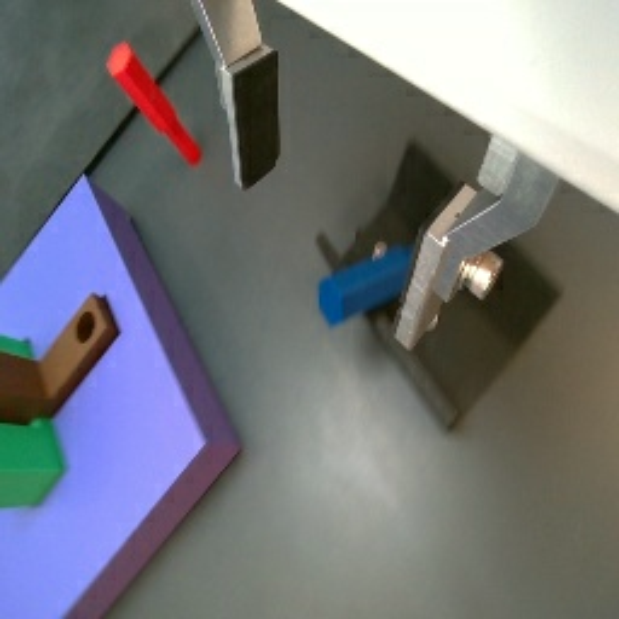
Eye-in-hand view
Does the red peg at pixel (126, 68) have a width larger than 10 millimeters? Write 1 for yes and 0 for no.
1

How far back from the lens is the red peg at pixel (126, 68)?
28.2 centimeters.

